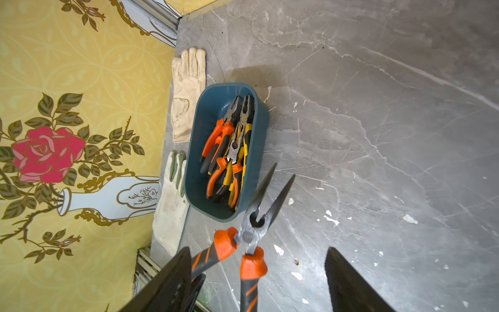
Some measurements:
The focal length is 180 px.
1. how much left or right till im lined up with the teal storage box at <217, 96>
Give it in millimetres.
Left 81 millimetres
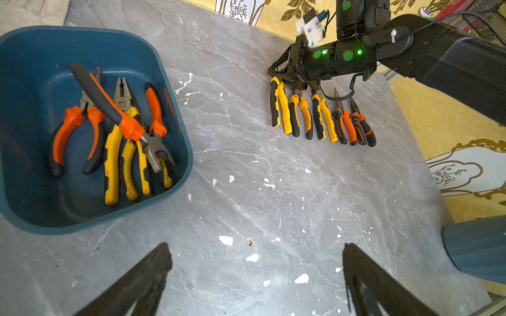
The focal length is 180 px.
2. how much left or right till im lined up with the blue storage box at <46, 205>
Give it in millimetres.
Left 231 millimetres
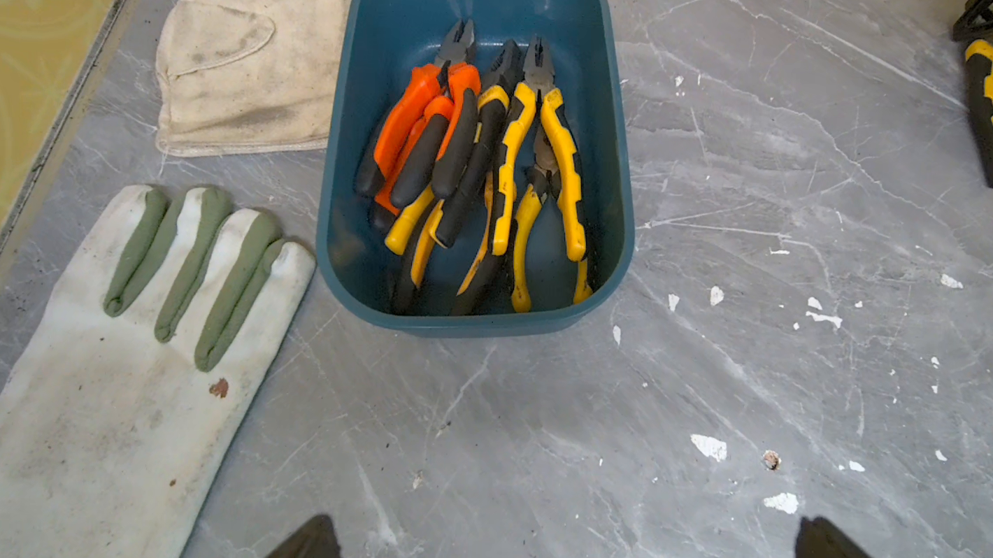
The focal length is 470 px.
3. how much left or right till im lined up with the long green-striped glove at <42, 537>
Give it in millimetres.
Left 261 millimetres
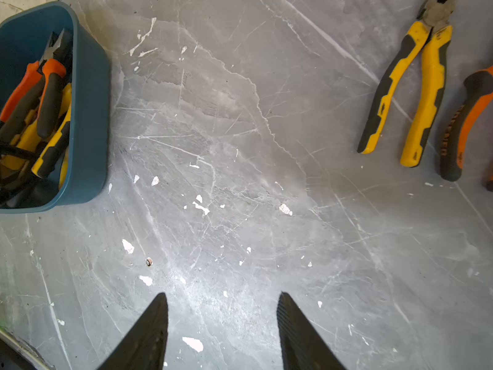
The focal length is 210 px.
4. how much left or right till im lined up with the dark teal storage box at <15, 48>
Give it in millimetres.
Left 287 millimetres
